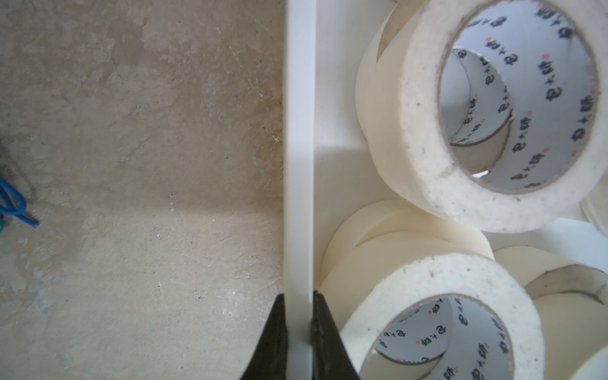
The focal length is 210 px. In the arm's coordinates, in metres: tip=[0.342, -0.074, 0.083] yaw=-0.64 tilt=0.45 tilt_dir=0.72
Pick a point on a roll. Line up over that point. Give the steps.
Roll: at (533, 50)
Spot straight below the gripper: (301, 307)
Offset right in the picture ~ 0.124 m
Offset up in the picture ~ 0.117 m
Picture right, in the arm's axes = (cos(yaw), sin(yaw)) = (cos(-0.64), sin(-0.64)) = (0.802, -0.597)
Picture up, in the arm's axes = (-sin(yaw), cos(yaw)) = (0.597, 0.802)
Move = offset right * picture right + offset up * picture up = 0.124 * (0.802, -0.597) + 0.117 * (0.597, 0.802) = (0.169, 0.020) m
Target = tip + move = (0.342, -0.074) + (0.169, 0.020) = (0.511, -0.054) m
Length of the move = sqrt(0.169**2 + 0.020**2) = 0.170 m
Lined up before the move (within 0.02 m)? 0.170 >= 0.02, so no
